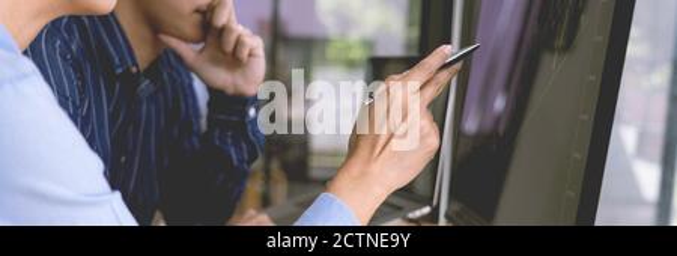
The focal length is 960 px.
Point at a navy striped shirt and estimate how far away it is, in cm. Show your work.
Position in the image: (149, 124)
Edges: (44, 30), (236, 202)
Span in the image = √((236 - 44)² + (202 - 30)²) = 258 px
Physical span ≈ 33.0 cm
Distance from the camera = focal length × physical span / span in the image = 960 × 33.0 / 258 = 122.8 cm
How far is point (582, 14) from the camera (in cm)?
102.5
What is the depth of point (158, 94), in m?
1.23
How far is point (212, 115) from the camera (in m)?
1.26
